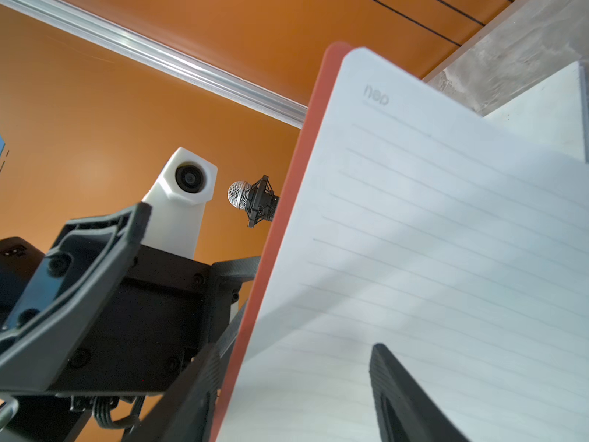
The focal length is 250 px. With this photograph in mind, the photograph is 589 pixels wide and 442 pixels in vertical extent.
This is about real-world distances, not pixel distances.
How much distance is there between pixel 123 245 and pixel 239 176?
23.54 inches

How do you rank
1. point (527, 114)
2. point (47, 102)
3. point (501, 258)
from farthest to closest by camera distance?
point (47, 102) > point (527, 114) > point (501, 258)

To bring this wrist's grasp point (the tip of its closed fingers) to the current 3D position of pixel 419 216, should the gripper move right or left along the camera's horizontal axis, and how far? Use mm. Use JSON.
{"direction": "right", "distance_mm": 47}

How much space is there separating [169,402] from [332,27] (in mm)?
488

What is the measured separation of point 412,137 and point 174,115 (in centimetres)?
69.8

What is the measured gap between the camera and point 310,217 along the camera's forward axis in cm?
9.0

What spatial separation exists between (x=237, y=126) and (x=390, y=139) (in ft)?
2.109

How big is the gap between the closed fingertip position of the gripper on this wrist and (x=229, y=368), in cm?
2.7

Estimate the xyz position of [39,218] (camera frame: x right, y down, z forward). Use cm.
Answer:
(-61.8, -0.5, 60.2)

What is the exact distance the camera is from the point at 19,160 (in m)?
0.598

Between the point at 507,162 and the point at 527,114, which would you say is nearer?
the point at 507,162

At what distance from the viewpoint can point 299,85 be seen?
575 mm

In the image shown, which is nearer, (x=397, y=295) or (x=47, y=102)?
(x=397, y=295)

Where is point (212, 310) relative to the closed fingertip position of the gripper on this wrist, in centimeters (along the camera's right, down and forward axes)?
(-4.9, 0.0, 5.1)

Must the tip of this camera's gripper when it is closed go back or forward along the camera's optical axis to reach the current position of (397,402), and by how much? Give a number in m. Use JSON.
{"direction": "back", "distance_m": 0.021}

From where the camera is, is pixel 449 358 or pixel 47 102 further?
pixel 47 102

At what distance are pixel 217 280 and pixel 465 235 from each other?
0.133 metres

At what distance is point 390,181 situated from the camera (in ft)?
0.296

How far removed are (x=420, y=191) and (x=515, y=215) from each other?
4.4cm

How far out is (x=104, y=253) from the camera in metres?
0.090

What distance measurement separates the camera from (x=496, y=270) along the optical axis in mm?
105

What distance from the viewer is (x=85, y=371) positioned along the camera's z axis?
0.362ft

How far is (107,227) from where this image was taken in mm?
105

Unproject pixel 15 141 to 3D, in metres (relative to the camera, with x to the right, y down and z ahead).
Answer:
(-0.673, -0.178, 0.596)

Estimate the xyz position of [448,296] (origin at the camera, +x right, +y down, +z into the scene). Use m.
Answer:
(0.065, 0.030, 0.105)

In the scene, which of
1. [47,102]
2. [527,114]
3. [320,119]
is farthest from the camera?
[47,102]

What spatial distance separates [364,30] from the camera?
388mm
